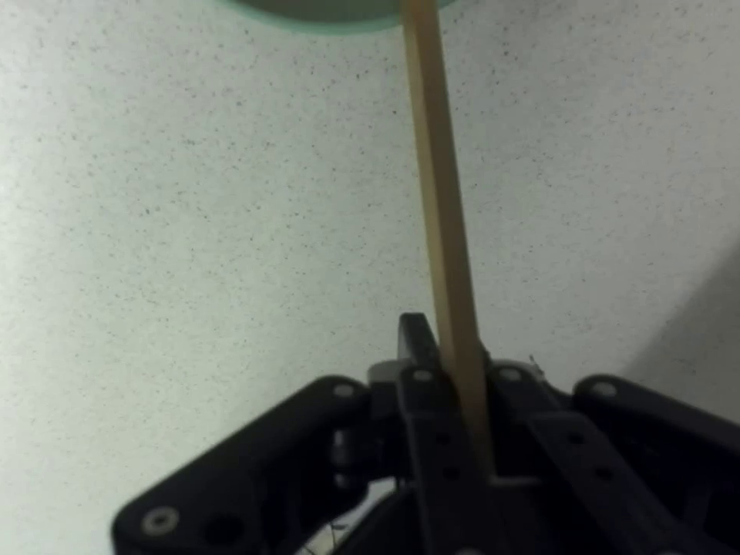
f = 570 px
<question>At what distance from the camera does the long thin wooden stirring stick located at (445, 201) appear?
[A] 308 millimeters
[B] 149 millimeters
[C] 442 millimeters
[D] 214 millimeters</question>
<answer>B</answer>
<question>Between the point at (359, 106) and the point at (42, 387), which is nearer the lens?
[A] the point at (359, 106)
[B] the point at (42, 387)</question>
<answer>A</answer>
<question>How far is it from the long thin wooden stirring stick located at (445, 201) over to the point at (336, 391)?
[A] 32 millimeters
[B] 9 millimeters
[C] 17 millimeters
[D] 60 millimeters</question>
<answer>D</answer>
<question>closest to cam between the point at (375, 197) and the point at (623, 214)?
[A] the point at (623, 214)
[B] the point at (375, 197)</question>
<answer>B</answer>
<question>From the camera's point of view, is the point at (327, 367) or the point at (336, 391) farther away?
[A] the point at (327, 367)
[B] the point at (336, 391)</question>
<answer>A</answer>
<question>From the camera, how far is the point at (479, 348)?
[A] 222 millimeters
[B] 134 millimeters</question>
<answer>B</answer>
